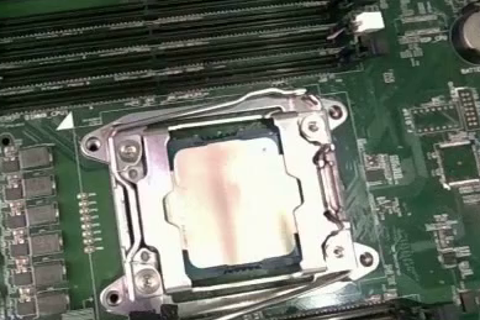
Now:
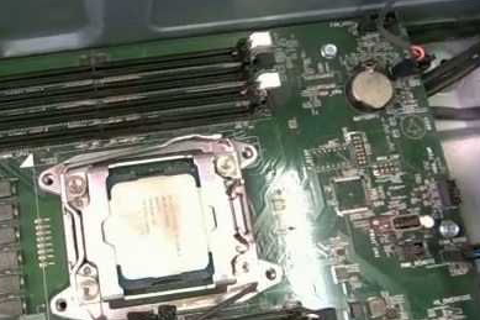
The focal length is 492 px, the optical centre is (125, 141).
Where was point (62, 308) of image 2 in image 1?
[113, 302]
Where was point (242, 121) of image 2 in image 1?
[328, 74]
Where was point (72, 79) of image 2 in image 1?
[119, 20]
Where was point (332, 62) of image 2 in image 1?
[435, 1]
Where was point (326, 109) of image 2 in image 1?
[428, 59]
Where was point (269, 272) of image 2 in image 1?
[364, 257]
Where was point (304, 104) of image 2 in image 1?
[402, 53]
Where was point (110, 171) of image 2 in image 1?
[171, 134]
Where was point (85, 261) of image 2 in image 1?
[143, 245]
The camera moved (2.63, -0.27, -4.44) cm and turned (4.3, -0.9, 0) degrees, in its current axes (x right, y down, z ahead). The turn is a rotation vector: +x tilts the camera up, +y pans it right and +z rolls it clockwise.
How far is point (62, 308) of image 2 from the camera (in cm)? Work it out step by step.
Match in image 1: (113, 302)
Lens distortion: small
With the camera's turn undone = (113, 302) rotated by (-4.3, 0.9, 0) degrees = (121, 344)
Shift in x = 121 - 62 = 59 px
Pixels from centre = 121 - 125 = -4 px
Depth = (focal length * move right - pixels from centre * move ahead) / shift = (492 * 2.63 - (-4) * (-4.44)) / 59 = (1293.96 - 17.76) / 59 = 1276.2 / 59 = 21.6 cm
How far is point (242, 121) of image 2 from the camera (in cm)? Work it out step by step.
Match in image 1: (328, 74)
Lens distortion: small
With the camera's turn undone = (328, 74) rotated by (-4.3, 0.9, 0) degrees = (336, 111)
Shift in x = 336 - 242 = 94 px
Pixels from centre = 336 - 125 = 211 px
Depth = (focal length * move right - pixels from centre * move ahead) / shift = (492 * 2.63 - 211 * (-4.44)) / 94 = (1293.96 - (-936.84)) / 94 = 2230.8 / 94 = 23.7 cm
